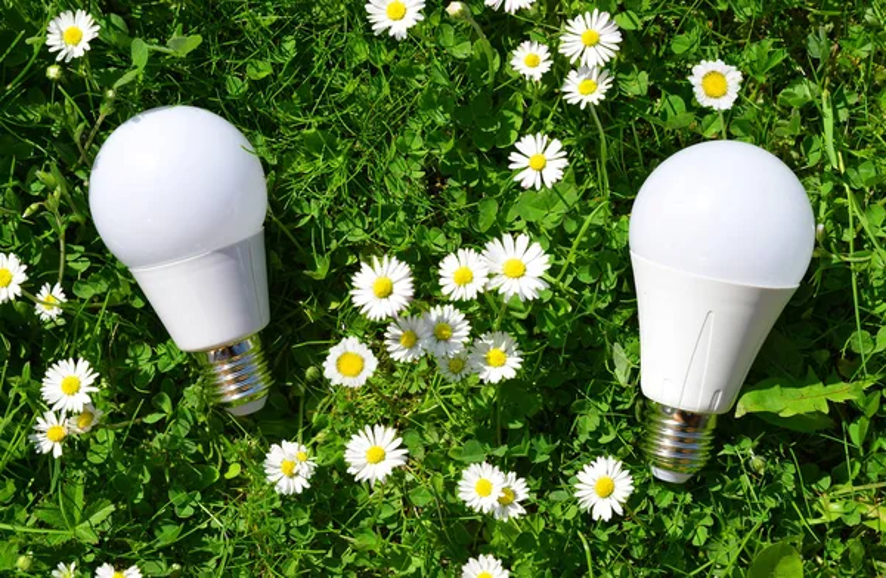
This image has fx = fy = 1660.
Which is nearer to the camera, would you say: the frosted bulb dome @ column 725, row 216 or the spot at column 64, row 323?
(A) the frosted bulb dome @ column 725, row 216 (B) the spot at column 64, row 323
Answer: A
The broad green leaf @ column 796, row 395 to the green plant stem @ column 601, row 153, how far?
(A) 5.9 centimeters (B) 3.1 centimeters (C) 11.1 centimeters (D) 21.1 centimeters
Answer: C
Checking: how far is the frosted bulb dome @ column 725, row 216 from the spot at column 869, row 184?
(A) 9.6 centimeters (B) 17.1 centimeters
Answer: A
